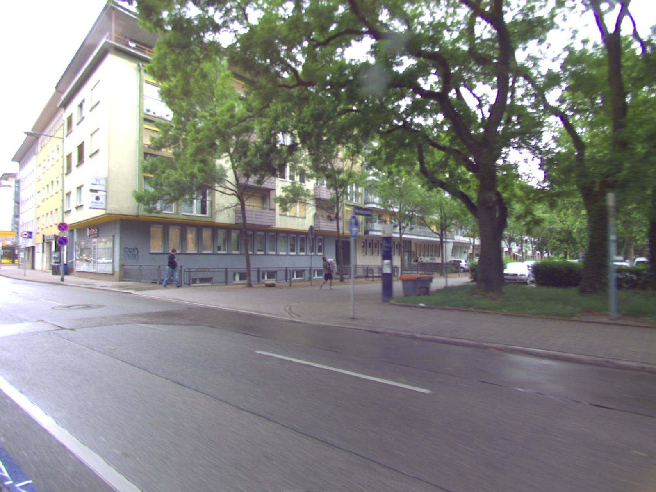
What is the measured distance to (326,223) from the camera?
122 ft

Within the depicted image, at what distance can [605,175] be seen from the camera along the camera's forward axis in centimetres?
1297

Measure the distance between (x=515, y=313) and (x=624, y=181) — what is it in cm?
573

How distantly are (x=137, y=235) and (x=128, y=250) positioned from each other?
106cm

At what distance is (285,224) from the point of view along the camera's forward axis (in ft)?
111

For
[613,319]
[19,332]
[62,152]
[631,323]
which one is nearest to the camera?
[19,332]

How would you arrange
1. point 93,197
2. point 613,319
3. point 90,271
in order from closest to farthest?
1. point 613,319
2. point 93,197
3. point 90,271

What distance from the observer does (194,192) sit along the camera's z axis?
1831 centimetres

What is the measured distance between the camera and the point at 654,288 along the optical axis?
14.6 m

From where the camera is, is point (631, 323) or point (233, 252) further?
point (233, 252)

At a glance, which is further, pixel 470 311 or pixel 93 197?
pixel 93 197

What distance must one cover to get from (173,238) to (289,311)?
1740 cm

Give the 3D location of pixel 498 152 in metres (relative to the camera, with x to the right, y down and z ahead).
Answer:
(6.08, -3.27, 14.84)

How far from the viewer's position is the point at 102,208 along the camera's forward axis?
73.5 ft

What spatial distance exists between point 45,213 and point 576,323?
48.3 m

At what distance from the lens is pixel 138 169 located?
23839 millimetres

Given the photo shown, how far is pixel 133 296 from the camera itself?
16.5m

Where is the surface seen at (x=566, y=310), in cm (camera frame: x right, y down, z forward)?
(572, 150, 1004)

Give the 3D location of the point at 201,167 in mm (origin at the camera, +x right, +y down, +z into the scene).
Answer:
(-4909, -2930, 15649)

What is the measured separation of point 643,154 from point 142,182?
76.2 feet

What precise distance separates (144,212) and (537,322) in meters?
21.6

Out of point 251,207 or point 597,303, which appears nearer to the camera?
point 597,303

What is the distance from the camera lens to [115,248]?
2434 cm
